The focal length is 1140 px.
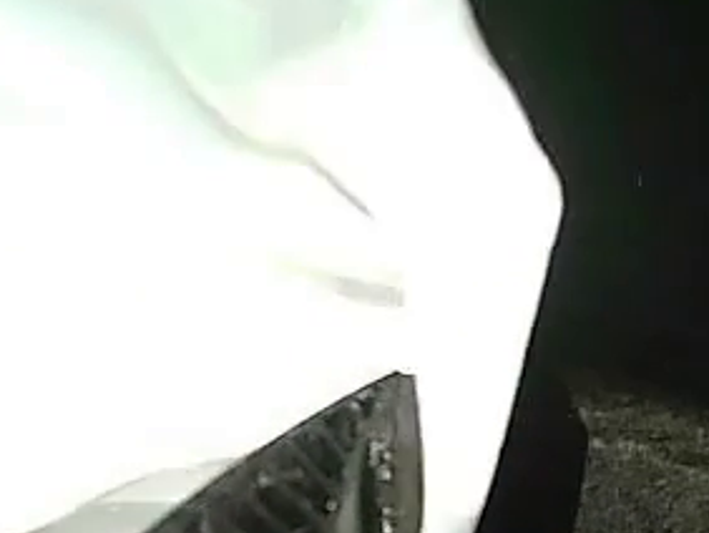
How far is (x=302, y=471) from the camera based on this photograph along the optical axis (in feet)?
0.390

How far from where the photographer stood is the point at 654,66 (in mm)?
207

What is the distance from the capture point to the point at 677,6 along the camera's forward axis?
0.671 ft

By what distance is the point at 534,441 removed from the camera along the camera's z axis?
219 mm

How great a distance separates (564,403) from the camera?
0.217 m

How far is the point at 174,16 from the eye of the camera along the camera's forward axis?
0.181 meters

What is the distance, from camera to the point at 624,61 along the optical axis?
0.679ft

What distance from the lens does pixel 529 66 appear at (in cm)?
20.8

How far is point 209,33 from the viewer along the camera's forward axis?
0.594ft
